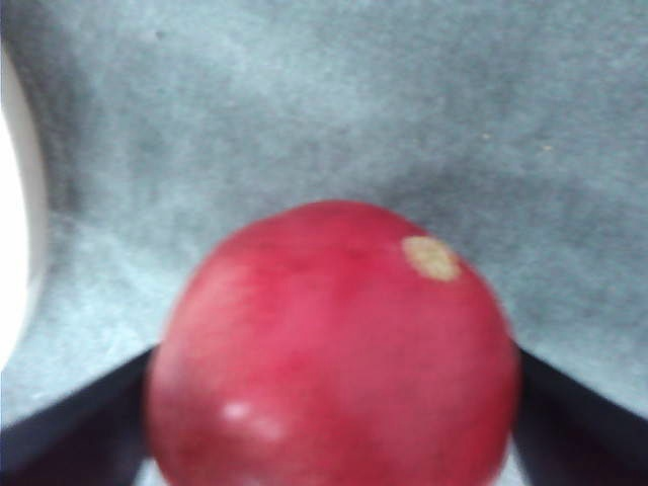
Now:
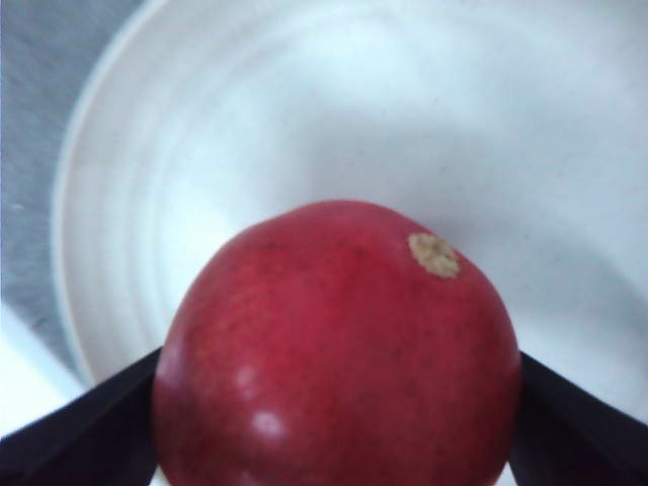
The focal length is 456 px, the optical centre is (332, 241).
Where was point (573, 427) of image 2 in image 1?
on the gripper
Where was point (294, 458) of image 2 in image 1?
moved
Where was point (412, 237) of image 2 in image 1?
moved
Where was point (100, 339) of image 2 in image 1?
out of view
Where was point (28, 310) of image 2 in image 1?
out of view
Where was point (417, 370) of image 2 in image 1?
moved
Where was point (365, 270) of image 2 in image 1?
moved
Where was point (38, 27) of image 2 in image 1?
out of view
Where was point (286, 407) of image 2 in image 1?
moved
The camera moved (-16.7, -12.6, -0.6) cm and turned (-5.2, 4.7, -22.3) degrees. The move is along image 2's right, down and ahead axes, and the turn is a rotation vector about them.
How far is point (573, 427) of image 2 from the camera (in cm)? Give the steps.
Same point in image 1: it moves with the camera, so can't triangulate
Estimated depth ~ 8.2 cm
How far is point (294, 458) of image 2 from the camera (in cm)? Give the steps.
Same point in image 1: it moved, so can't triangulate
Estimated depth ~ 6.8 cm
